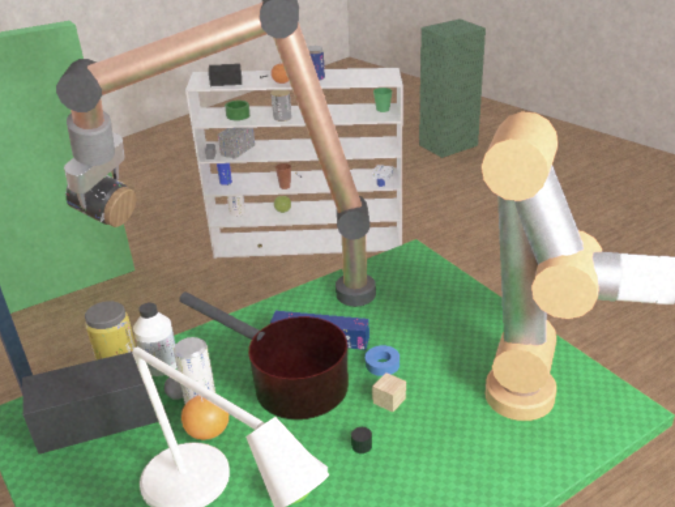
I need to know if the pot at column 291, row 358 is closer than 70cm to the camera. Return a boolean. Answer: False
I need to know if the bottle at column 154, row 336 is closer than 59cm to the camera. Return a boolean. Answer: False
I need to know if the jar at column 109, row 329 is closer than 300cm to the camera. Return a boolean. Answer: True
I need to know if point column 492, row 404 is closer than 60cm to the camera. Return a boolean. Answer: False
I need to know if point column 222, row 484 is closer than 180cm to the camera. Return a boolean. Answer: True
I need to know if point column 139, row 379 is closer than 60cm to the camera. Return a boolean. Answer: False
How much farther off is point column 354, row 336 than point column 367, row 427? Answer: 20cm.
